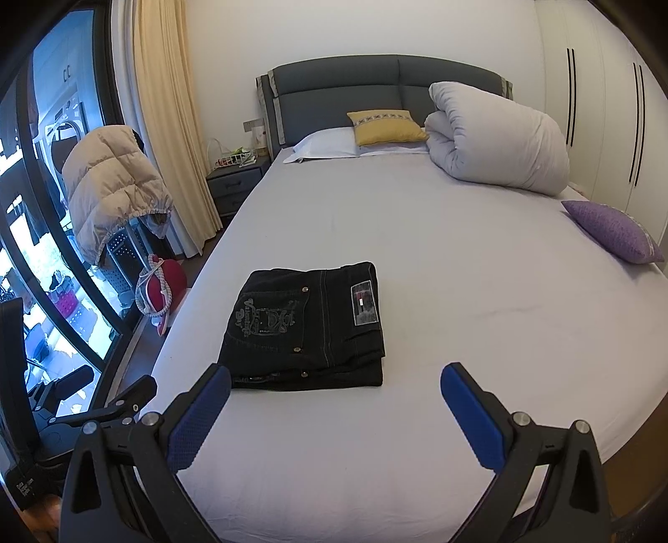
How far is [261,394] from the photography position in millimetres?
372

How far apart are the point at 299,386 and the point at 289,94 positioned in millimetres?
1918

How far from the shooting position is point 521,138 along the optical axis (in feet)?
2.342

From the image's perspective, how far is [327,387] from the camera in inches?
14.77

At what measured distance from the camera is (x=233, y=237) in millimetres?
768

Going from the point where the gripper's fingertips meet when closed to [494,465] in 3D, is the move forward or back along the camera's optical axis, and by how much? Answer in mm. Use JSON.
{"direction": "back", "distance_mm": 74}

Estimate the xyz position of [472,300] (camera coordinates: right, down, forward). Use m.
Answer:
(0.281, 0.027, 0.463)

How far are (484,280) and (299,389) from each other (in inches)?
17.24

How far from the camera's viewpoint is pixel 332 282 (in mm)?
492

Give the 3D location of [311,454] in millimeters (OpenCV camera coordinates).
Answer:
(-30, 229, 296)

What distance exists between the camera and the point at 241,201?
1781 millimetres

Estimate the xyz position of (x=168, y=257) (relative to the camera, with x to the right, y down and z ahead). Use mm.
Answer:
(-1207, -216, 1603)

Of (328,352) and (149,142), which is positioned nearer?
(328,352)

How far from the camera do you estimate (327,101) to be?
148.7 cm

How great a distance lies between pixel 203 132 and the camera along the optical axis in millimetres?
1648

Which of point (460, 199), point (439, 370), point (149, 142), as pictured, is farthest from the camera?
point (149, 142)

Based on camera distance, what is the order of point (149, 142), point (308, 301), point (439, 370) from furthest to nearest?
point (149, 142) → point (308, 301) → point (439, 370)

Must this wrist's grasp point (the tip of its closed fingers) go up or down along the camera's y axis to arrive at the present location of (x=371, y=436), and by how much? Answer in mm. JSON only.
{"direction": "down", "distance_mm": 169}

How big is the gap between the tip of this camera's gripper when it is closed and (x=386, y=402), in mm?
262

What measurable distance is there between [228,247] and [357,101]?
1.507 meters

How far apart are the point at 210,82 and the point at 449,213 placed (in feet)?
6.636

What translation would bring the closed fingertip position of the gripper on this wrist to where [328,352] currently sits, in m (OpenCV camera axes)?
(-0.008, 0.068, 0.267)

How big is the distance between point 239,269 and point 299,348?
1.061ft

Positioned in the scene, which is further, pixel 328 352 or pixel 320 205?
pixel 320 205

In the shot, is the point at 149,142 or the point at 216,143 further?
the point at 216,143

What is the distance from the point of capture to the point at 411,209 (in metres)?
0.765

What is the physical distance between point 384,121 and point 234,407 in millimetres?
1556
